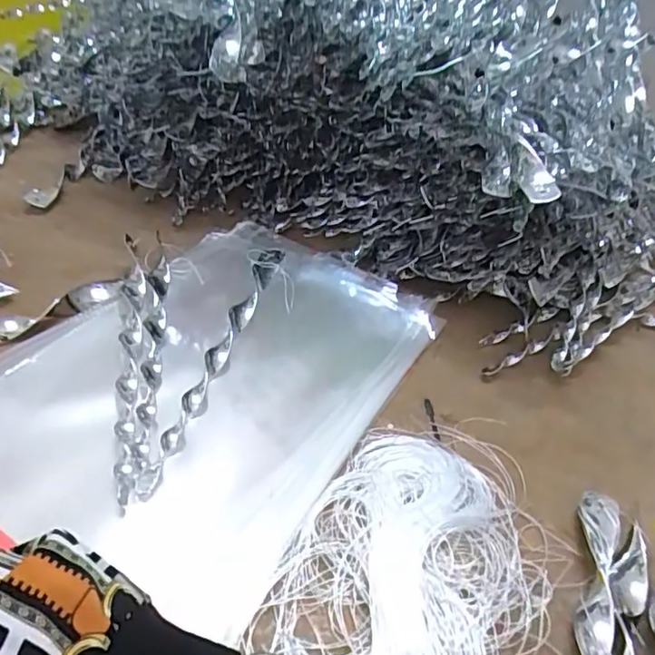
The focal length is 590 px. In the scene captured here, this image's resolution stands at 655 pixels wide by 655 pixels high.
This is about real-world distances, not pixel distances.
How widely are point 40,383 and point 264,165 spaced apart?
341mm

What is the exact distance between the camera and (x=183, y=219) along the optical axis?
649mm

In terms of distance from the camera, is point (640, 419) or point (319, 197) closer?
point (640, 419)

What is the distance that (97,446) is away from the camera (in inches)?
14.73

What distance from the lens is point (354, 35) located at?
22.55 inches

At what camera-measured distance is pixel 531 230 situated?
1.949ft

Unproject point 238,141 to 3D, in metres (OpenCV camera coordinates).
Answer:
(-0.101, -0.210, 0.669)

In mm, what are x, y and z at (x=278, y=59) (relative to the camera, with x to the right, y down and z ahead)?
(-51, -277, 610)

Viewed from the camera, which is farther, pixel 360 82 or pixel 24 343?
pixel 360 82

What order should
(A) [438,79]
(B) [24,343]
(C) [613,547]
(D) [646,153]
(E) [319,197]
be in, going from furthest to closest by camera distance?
(E) [319,197]
(A) [438,79]
(D) [646,153]
(B) [24,343]
(C) [613,547]

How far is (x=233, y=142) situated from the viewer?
66.0 cm

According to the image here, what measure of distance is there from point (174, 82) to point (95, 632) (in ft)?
1.91

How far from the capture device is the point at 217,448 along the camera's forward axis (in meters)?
0.40

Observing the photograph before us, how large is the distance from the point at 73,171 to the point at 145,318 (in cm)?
32.0

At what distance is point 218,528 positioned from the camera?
35.8 cm

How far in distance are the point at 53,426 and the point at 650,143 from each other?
1.702 feet

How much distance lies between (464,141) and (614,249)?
0.716ft

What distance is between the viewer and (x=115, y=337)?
45.3cm

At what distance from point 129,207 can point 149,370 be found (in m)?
0.31

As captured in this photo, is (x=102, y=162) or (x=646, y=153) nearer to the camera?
(x=646, y=153)

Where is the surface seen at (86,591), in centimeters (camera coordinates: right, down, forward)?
(-9.9, 10.9, 24.3)

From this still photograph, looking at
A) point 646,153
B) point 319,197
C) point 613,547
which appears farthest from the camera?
point 319,197

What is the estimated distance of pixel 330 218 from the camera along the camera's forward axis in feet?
2.04
